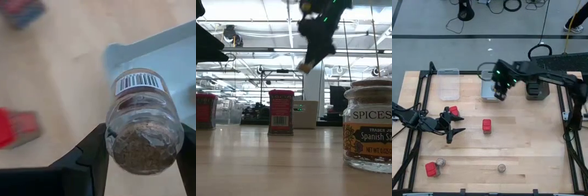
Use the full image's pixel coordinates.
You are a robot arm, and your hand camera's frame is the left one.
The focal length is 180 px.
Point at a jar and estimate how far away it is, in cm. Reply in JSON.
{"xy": [143, 122], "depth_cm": 7.7}
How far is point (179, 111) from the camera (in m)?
0.291
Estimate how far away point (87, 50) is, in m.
0.308
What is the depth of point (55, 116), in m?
0.298
